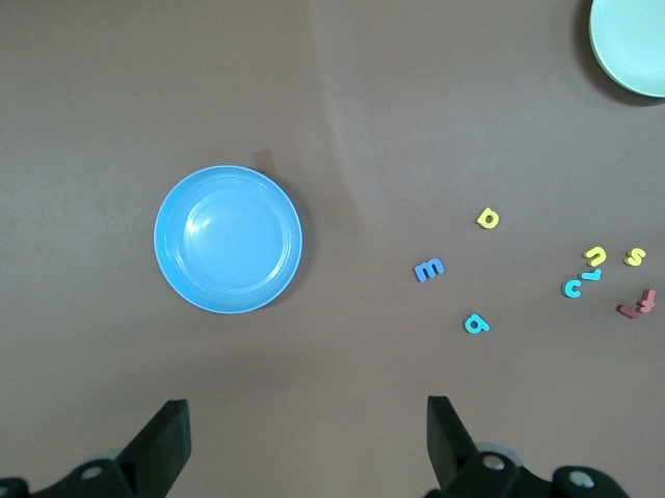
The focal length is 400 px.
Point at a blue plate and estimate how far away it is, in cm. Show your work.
Location: (228, 238)
Edge pixels: (175, 186), (280, 291)
Size in pixels = √((280 − 175)² + (291 − 186)²) = 148 px
Actual size ≈ 19.7 cm
Depth = focal length × actual size / size in pixels = 400 × 19.7 / 148 = 53.2 cm
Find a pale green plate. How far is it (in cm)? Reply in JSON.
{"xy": [630, 40], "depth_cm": 52.2}
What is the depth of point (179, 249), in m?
0.551
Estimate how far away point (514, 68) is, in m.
0.536
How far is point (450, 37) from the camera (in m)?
0.534
